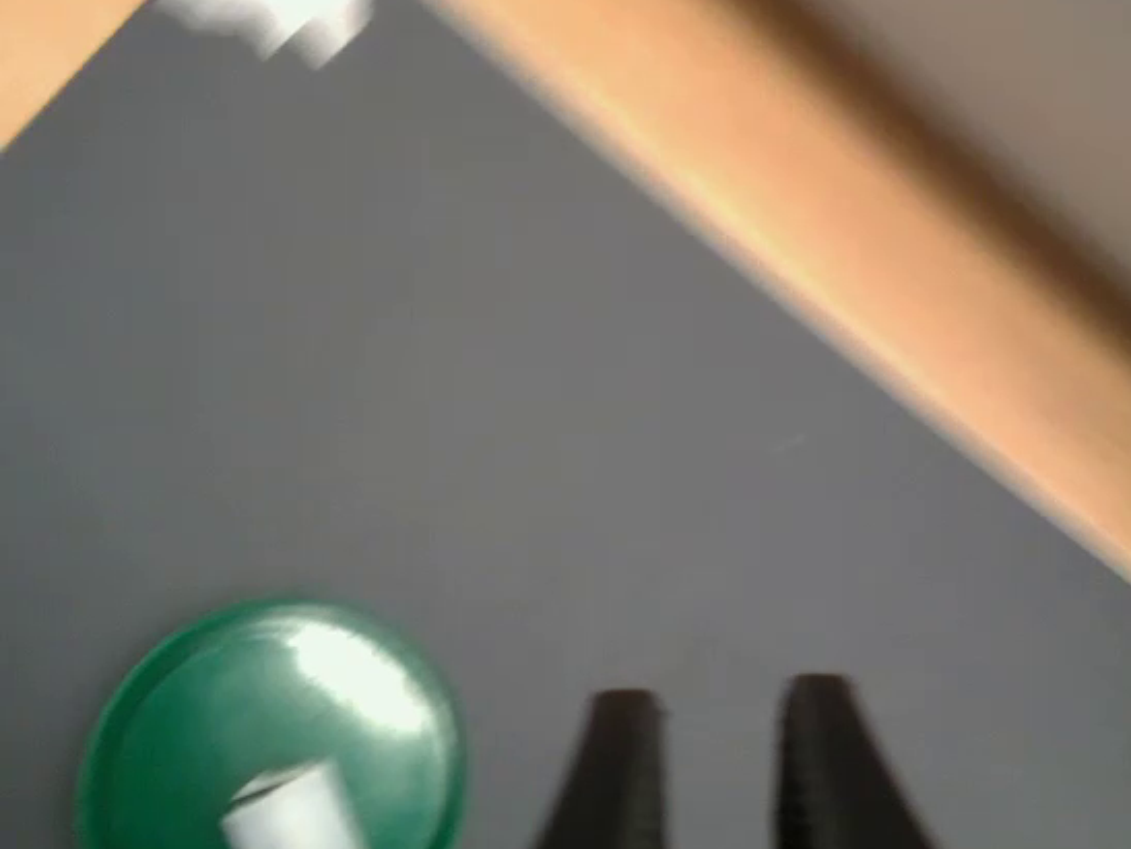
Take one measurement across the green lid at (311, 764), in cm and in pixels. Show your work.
Real size: about 8.6 cm
Endpoints: (83, 764), (463, 764)
Size in the image = 463 - 83 = 380 px
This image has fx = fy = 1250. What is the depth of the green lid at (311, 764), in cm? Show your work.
Depth = focal length * real size / size in the image = 1250 * 8.6 / 380 = 28.3 cm
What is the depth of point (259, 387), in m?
0.313
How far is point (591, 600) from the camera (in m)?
0.327
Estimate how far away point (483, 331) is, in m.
0.329
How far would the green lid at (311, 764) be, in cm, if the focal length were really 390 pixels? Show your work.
Depth = focal length * real size / size in the image = 390 * 8.6 / 380 = 8.8 cm
